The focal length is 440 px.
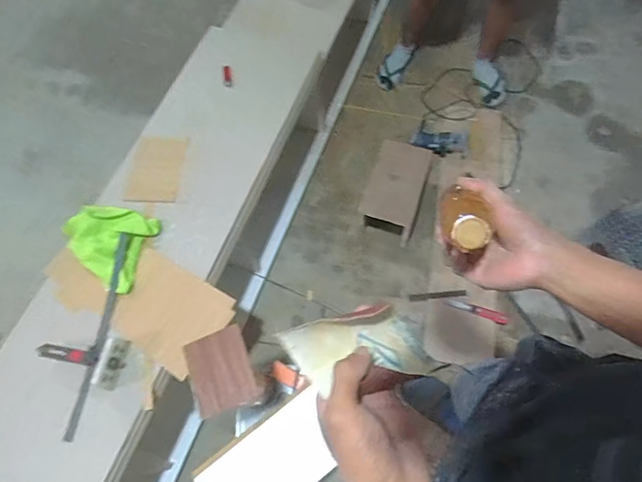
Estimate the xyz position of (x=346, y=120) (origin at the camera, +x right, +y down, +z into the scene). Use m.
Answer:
(0.104, -0.483, 1.744)

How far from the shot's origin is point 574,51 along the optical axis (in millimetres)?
1720

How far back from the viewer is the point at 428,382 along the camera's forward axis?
52.30 inches

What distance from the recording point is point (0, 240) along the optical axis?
171.8 centimetres

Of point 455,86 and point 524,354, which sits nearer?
point 524,354

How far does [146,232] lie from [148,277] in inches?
4.62

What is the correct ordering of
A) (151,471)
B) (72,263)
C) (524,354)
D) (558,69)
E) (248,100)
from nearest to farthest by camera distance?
(524,354) → (72,263) → (151,471) → (248,100) → (558,69)

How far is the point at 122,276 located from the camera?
3.620 ft

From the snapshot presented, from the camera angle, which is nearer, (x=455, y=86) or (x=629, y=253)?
(x=629, y=253)

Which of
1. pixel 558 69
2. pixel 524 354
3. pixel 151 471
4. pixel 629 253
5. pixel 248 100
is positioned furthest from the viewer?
pixel 558 69

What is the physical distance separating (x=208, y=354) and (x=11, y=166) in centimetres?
160.7

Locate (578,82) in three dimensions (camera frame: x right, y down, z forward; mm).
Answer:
(1016, -626, 1684)

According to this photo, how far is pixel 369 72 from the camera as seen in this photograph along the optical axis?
6.073ft

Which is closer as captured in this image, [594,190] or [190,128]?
[190,128]

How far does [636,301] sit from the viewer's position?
394 mm

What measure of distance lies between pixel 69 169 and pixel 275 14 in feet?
3.579

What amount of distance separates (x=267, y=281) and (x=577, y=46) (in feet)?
5.079

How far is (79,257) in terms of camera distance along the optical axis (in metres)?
1.109

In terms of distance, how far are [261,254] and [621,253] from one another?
1.058 meters

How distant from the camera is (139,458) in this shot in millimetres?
1238

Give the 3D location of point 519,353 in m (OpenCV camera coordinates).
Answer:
(0.263, 0.149, 0.572)

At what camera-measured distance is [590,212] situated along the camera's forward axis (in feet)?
4.928

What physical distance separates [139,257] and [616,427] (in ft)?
3.482
